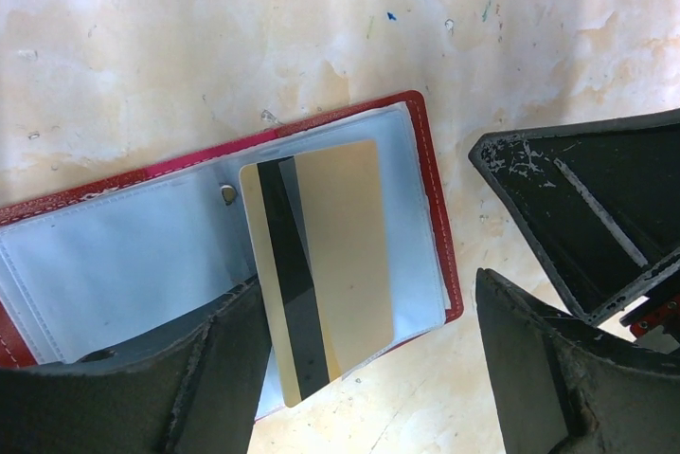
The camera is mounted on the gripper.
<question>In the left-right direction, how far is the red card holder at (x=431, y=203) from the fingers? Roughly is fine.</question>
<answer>Right: 1 in</answer>
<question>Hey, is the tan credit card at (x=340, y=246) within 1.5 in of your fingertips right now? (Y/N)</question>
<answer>Y</answer>
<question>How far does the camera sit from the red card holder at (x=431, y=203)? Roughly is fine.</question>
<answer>7 in</answer>
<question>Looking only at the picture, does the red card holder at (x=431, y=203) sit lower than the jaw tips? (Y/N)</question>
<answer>N</answer>
